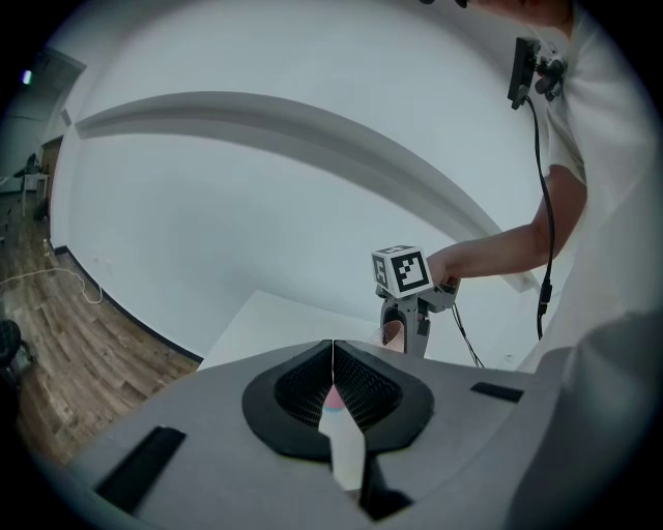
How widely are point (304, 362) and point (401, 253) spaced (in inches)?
7.45

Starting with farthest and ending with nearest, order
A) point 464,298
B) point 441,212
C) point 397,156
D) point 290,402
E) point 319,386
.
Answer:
point 464,298 > point 441,212 > point 397,156 > point 319,386 > point 290,402

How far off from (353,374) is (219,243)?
30.34 inches

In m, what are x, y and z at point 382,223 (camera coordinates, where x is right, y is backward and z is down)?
(0.210, -0.670, -0.184)

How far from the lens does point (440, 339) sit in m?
0.88

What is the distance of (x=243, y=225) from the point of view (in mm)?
605

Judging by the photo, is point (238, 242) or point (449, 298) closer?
point (449, 298)

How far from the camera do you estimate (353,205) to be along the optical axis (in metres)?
0.64

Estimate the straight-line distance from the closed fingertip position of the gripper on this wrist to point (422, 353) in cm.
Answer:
19.0

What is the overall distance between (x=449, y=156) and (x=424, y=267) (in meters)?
0.63

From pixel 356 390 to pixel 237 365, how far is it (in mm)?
68

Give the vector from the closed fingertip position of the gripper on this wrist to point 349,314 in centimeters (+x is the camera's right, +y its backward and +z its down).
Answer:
(6.1, -64.2, 19.6)

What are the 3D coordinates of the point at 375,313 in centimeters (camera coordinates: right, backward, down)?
(20.4, -76.8, 25.3)

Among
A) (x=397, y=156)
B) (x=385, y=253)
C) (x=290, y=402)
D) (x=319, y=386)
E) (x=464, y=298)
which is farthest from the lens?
(x=464, y=298)

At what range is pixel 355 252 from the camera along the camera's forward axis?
0.69 metres

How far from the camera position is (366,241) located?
26.78 inches

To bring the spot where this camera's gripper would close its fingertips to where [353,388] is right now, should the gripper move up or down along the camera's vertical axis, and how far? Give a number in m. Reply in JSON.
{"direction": "down", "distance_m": 0.022}

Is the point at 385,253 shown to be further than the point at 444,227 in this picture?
No

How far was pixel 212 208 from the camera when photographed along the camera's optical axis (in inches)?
22.41

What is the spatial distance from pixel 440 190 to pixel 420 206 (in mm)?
126

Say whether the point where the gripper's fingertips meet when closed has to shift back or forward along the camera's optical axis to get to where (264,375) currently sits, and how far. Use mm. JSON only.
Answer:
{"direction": "back", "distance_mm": 50}

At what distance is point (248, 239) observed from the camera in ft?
2.04

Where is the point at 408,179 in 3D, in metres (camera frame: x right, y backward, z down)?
(0.339, -0.636, -0.395)

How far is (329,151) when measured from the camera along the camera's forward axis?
0.58 metres

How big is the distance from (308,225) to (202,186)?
53.5 centimetres

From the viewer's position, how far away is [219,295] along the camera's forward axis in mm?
661
